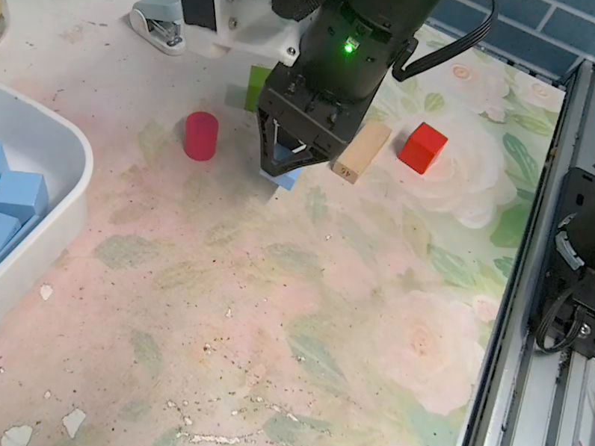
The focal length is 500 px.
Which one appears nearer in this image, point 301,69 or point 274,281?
point 301,69

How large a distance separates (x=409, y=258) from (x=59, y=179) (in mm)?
298

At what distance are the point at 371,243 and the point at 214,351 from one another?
0.550ft

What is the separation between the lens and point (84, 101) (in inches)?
18.03

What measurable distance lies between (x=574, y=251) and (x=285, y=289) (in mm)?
263

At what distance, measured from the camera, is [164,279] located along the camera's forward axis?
0.378 metres

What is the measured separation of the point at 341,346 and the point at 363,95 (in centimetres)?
17.6

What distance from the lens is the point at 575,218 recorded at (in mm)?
477

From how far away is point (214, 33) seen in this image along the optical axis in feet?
1.096

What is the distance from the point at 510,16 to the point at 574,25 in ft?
0.240

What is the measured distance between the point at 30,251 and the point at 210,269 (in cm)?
13.5

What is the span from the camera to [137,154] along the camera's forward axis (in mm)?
438

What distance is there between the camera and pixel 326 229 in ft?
1.456

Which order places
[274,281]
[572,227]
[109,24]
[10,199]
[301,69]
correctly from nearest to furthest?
1. [301,69]
2. [10,199]
3. [274,281]
4. [572,227]
5. [109,24]

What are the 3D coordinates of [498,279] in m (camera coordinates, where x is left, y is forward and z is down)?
(-0.171, 0.462, 0.047)

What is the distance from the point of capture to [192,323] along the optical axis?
365 mm

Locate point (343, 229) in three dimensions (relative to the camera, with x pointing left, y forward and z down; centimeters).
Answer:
(-3.6, 44.9, 0.6)

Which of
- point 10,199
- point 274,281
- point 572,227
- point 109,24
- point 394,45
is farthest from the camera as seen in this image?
point 109,24

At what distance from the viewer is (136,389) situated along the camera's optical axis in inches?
12.95

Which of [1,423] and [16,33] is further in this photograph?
[16,33]

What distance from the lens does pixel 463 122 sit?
575mm

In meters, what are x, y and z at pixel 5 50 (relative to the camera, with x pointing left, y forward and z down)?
(0.296, 0.472, -0.162)
